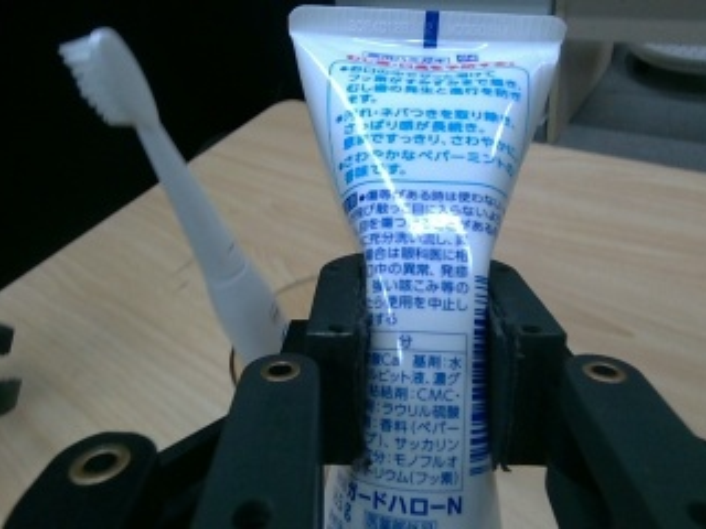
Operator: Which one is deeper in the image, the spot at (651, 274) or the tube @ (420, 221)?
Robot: spot at (651, 274)
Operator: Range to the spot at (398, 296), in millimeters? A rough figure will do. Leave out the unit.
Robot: 85
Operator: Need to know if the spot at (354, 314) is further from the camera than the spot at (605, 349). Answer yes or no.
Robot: no
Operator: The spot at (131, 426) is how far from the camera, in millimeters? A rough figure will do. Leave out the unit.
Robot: 316
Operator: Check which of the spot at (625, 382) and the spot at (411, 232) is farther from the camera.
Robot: spot at (411, 232)
